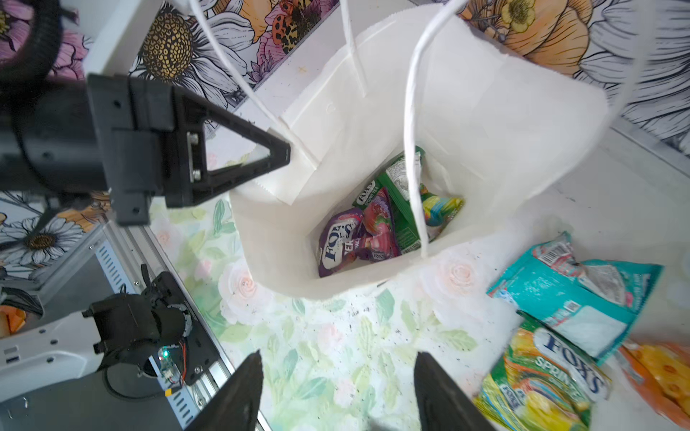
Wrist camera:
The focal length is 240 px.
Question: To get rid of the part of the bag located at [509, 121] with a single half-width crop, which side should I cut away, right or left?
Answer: Right.

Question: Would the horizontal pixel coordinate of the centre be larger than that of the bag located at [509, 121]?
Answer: No.

